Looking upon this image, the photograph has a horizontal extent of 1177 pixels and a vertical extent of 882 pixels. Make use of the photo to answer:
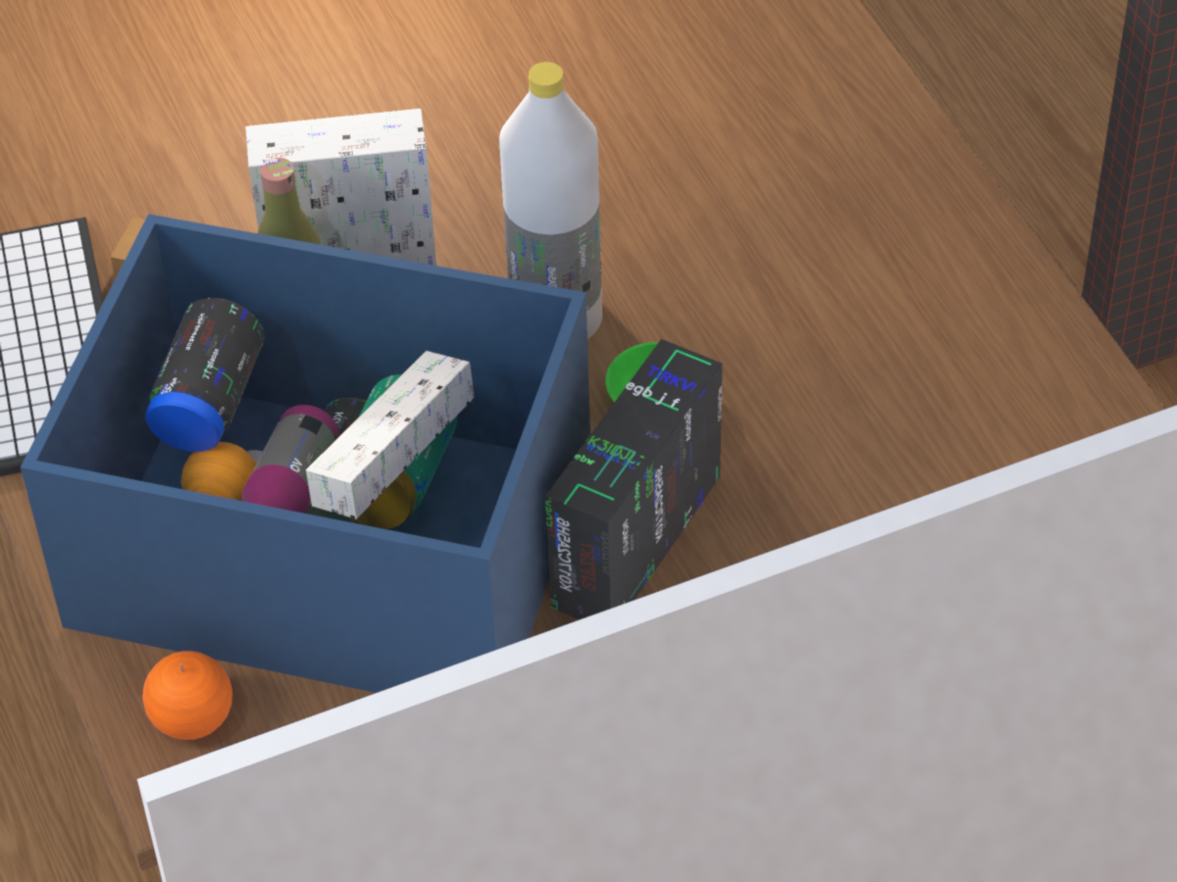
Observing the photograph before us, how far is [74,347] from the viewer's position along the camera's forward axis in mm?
2779

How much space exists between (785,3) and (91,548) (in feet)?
3.392

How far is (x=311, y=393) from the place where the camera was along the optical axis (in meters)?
2.722

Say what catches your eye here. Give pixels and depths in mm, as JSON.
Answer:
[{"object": "keyboard", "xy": [40, 324], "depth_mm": 2798}]

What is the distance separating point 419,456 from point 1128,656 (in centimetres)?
62.8

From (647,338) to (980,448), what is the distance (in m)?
0.333

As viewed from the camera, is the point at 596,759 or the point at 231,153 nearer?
the point at 596,759

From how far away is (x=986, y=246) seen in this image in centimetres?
286.2

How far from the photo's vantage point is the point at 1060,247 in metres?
4.138

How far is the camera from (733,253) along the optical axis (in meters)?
2.863

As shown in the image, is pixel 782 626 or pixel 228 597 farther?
pixel 228 597

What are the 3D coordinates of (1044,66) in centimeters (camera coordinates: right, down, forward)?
(67.6, -55.6, 437.9)

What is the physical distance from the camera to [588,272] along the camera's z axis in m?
2.729

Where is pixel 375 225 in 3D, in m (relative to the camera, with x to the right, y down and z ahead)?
(-0.198, -0.200, 2.745)

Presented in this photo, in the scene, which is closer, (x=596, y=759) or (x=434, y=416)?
(x=596, y=759)

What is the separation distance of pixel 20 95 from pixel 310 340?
560 mm

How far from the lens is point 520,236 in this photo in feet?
8.812

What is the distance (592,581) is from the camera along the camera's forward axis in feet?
8.286
